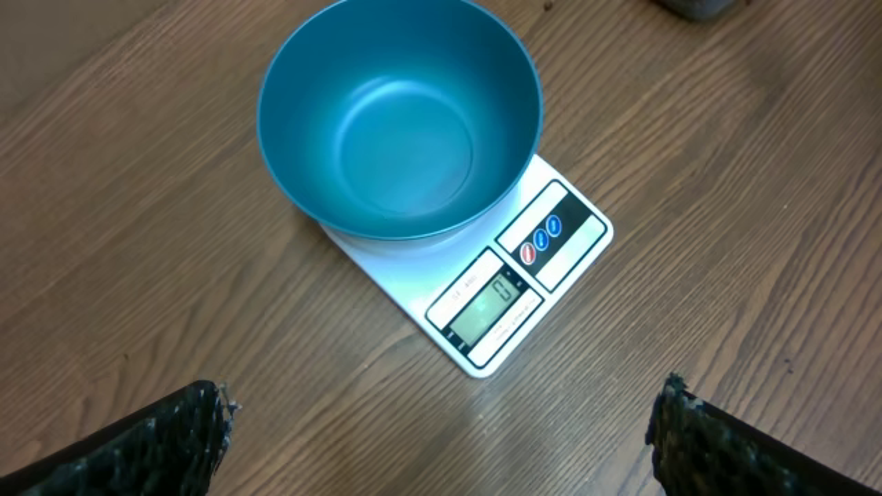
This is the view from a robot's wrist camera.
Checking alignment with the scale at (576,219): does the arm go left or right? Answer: right
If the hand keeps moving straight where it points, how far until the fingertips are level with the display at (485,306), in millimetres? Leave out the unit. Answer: 190
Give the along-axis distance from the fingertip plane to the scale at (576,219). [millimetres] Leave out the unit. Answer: 233
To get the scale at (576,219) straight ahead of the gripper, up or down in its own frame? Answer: down
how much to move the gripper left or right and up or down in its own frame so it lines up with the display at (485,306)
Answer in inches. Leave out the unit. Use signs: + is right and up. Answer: 1.2, -3.9
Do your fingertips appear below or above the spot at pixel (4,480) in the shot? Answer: above
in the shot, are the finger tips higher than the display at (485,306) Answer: no
